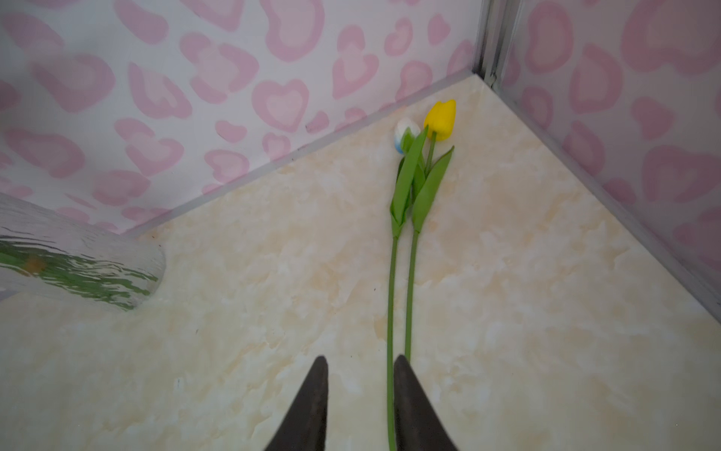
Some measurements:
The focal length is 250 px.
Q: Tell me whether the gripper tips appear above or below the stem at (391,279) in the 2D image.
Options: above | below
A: below
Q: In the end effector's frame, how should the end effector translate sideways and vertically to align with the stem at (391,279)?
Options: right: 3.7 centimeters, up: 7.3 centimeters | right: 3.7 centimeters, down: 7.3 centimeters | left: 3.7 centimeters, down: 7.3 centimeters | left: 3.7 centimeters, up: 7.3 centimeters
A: right: 3.7 centimeters, down: 7.3 centimeters
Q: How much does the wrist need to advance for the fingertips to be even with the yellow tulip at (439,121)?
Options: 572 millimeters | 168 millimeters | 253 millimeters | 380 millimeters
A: 253 millimeters
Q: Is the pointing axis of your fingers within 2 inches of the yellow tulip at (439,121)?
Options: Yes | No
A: No
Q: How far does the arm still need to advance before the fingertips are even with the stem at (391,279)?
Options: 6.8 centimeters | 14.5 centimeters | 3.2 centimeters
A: 14.5 centimeters
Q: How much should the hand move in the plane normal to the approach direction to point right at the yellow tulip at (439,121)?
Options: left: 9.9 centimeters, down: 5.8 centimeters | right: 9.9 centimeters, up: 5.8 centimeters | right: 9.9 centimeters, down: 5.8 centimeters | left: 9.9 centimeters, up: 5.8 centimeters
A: right: 9.9 centimeters, up: 5.8 centimeters
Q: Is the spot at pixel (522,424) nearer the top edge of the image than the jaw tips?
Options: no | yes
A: no
